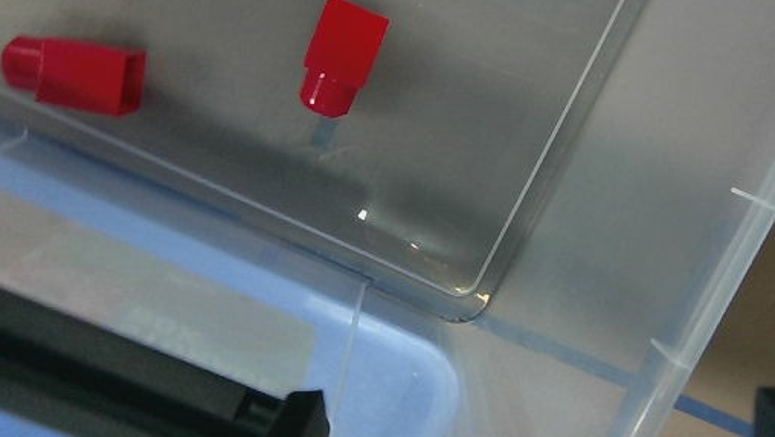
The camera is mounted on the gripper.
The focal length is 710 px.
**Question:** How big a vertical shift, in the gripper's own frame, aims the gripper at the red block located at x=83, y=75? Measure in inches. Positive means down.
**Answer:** -2.8

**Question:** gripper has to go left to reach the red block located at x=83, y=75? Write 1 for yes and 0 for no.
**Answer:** 1

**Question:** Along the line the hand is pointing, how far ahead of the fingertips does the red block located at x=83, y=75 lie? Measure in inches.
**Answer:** 7.0

